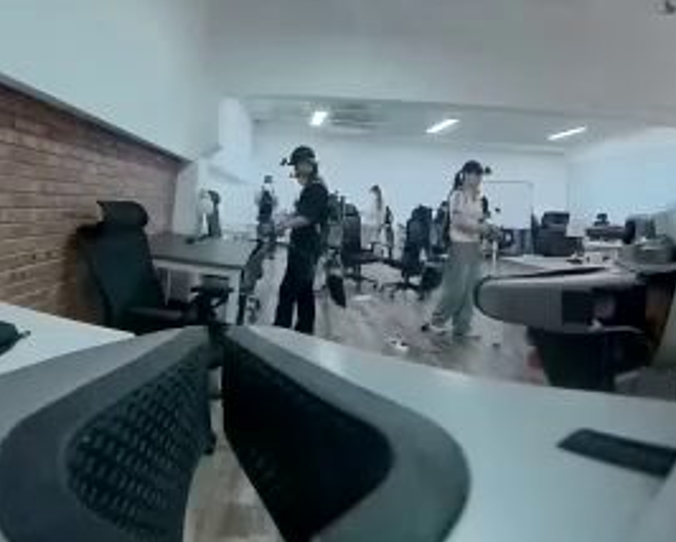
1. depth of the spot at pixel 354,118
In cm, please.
491.4 centimeters
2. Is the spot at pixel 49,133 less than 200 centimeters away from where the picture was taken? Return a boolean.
true
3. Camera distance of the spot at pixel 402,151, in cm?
508.1 centimeters
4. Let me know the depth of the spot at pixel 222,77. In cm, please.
321.4 centimeters
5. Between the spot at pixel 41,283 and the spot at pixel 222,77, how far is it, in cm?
269.1 centimeters
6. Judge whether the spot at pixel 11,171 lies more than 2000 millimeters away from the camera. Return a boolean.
false
